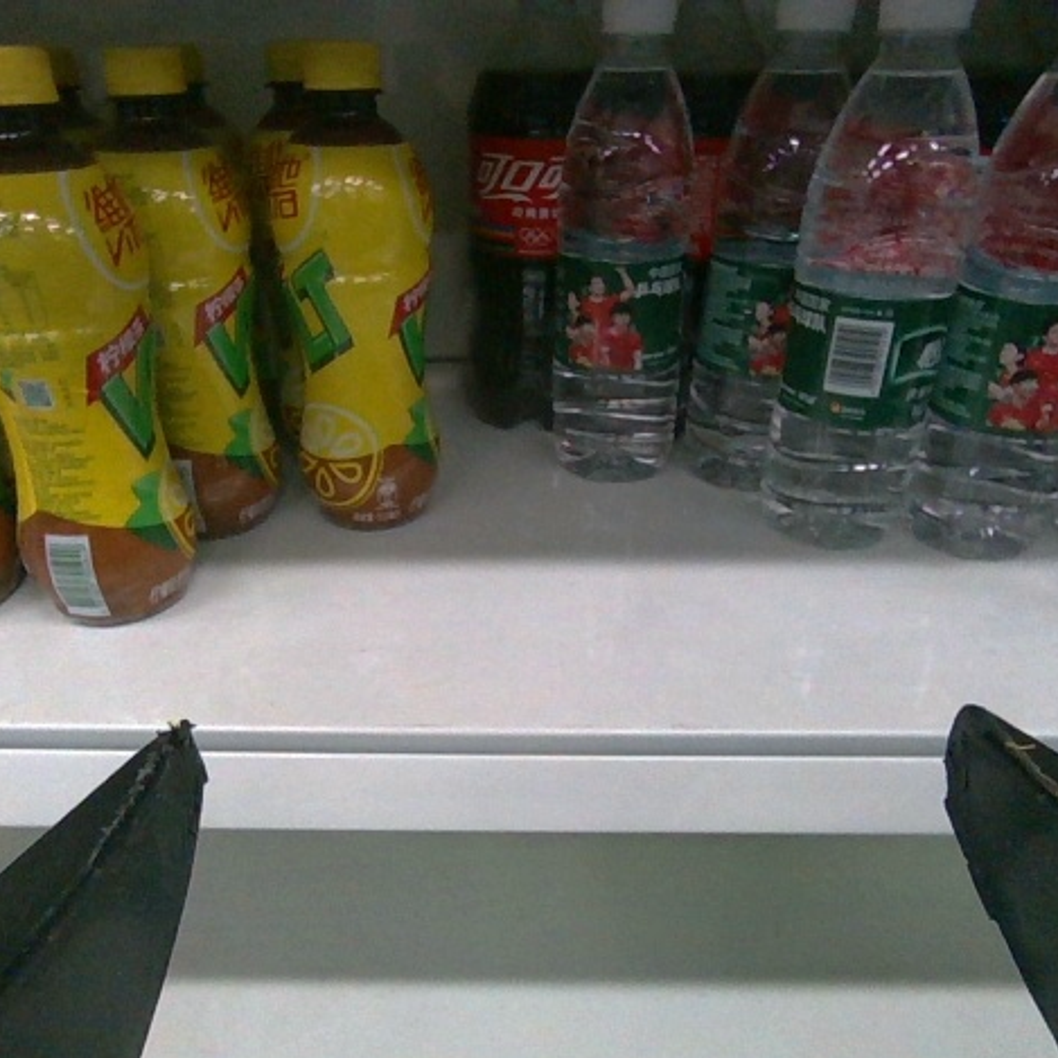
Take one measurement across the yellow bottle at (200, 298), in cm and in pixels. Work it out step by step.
Real span ≈ 19.8 cm
Edge pixels: (141, 49), (255, 523)
Apparent span = √((255 - 141)² + (523 - 49)²) = 488 px
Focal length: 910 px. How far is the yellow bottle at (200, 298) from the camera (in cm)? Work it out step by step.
Depth = focal length × real span / apparent span = 910 × 19.8 / 488 = 36.9 cm
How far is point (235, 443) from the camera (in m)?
0.406
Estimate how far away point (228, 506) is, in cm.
41.7
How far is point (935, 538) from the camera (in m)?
0.414
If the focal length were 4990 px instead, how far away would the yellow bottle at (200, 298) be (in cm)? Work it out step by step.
Depth = focal length × real span / apparent span = 4990 × 19.8 / 488 = 202.5 cm
